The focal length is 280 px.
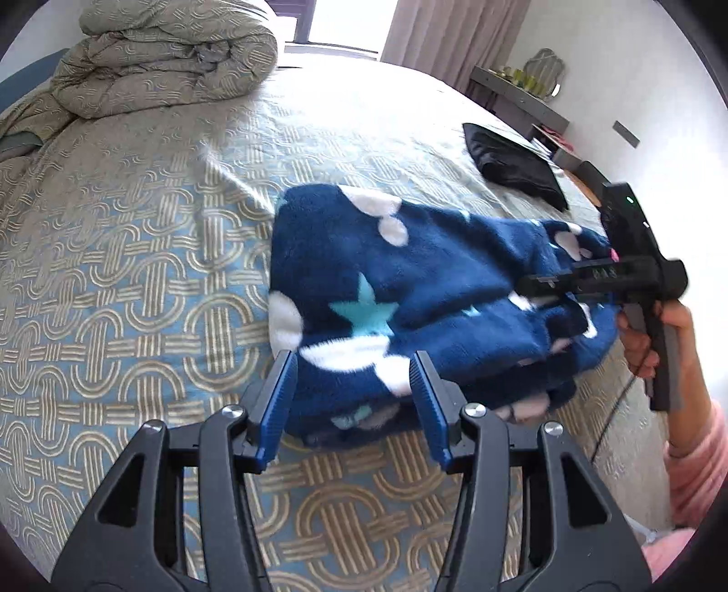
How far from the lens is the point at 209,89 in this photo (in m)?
0.448

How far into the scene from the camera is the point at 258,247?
26.8cm

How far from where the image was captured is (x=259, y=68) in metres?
0.446

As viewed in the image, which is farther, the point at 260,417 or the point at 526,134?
the point at 526,134

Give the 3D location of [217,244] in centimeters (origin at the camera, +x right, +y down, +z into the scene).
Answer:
(-13.7, -4.8, 26.0)

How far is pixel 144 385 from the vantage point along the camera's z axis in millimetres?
168

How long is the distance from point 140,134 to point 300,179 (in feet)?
1.192

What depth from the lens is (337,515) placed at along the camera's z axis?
0.492 ft

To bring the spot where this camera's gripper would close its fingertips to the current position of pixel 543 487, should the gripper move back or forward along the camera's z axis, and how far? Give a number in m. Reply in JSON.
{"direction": "back", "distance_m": 0.082}

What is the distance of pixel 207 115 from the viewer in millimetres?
420

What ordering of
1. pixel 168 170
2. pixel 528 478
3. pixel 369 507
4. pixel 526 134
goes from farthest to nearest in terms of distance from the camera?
pixel 526 134
pixel 168 170
pixel 369 507
pixel 528 478

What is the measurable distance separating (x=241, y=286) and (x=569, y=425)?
0.389m

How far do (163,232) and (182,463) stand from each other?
27.1 centimetres

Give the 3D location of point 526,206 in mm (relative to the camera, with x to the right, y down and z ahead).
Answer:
(332, -163, 447)

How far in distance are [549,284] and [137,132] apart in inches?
26.76

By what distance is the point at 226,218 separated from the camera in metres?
0.281

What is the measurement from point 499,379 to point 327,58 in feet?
4.254

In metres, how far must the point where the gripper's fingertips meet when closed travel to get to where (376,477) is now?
0.111

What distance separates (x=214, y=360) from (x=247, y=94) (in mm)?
607

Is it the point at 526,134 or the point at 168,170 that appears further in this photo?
the point at 526,134

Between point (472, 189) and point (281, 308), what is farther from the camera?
point (472, 189)

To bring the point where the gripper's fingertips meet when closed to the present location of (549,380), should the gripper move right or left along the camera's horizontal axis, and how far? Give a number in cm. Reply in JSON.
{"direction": "right", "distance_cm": 17.4}

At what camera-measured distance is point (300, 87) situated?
1.899 ft

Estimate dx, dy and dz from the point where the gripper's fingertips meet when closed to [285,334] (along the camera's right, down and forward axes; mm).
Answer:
(-47, -5, 62)

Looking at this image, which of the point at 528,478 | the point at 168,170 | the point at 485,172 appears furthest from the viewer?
the point at 485,172

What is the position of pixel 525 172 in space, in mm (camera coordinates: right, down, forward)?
(379, -260, 492)

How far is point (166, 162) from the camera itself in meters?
0.318
